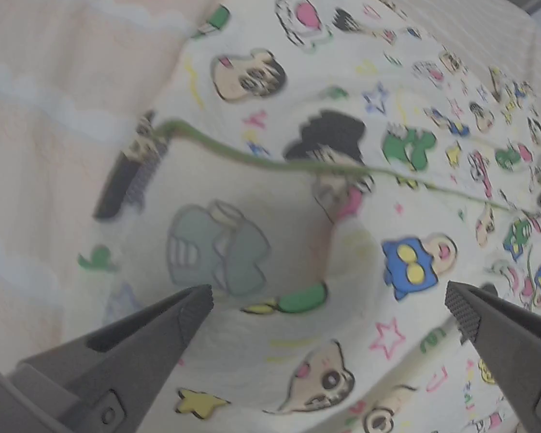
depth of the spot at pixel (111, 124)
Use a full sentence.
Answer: The depth of the spot at pixel (111, 124) is 11.2 cm.
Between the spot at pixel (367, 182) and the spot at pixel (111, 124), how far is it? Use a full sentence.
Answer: distance from the spot at pixel (111, 124) to the spot at pixel (367, 182) is roughly 14.0 cm
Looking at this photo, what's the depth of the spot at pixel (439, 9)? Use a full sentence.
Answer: As far as I can tell, the spot at pixel (439, 9) is 25.3 cm from the camera.
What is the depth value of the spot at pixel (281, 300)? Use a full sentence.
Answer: The distance from the camera to the spot at pixel (281, 300) is 12.0 cm.
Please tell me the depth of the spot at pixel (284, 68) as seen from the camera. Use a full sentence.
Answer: The distance between the lens and the spot at pixel (284, 68) is 13.7 cm.
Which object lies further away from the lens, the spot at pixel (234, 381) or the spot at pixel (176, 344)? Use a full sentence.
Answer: In this photo, of the spot at pixel (234, 381) and the spot at pixel (176, 344), the more distant one is the spot at pixel (234, 381).
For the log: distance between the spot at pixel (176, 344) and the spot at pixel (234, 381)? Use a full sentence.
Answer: The Euclidean distance from the spot at pixel (176, 344) to the spot at pixel (234, 381) measures 4.1 cm.
